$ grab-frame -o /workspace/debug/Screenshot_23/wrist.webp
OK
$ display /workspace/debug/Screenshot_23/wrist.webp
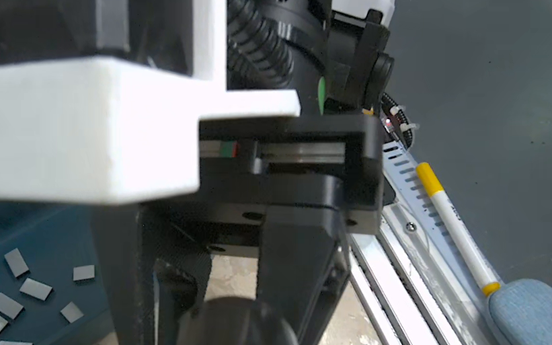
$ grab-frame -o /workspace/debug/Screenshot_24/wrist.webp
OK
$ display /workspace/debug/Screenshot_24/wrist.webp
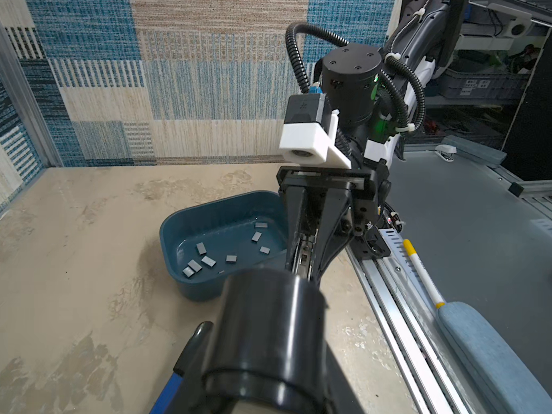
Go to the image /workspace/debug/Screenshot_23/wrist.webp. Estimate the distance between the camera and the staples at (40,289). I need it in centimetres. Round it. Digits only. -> 36
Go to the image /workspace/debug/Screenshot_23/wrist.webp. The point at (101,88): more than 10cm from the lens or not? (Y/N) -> N
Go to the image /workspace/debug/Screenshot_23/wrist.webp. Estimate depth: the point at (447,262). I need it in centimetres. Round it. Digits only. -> 44
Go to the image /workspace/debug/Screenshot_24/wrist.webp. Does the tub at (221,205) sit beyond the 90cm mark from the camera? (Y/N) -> N
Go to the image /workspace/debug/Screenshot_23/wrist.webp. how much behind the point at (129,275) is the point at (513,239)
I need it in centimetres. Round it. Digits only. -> 33
